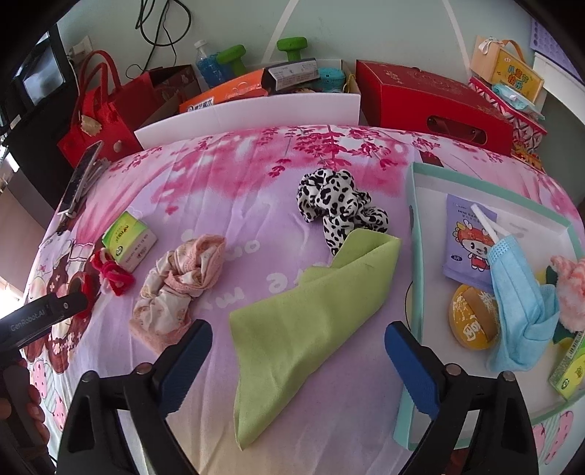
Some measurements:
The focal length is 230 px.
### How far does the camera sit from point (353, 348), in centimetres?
The depth is 13.8 cm.

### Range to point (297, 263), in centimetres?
It's 17.4 cm away.

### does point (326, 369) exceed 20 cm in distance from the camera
nope

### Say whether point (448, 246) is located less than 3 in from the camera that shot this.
nope

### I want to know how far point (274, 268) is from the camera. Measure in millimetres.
It's 174 mm away.

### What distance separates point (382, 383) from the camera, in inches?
Approximately 4.9 in.

